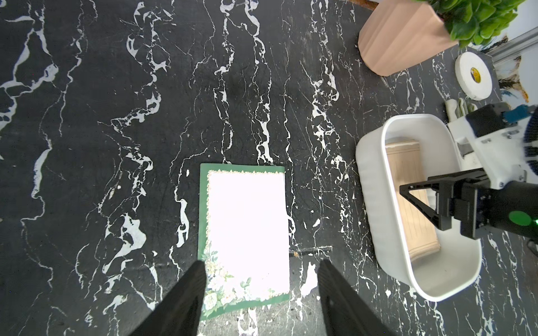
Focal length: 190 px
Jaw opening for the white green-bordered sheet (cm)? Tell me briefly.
About 11.7 cm, judging by the image.
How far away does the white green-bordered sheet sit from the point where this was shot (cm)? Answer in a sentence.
I'd say 23.9 cm.
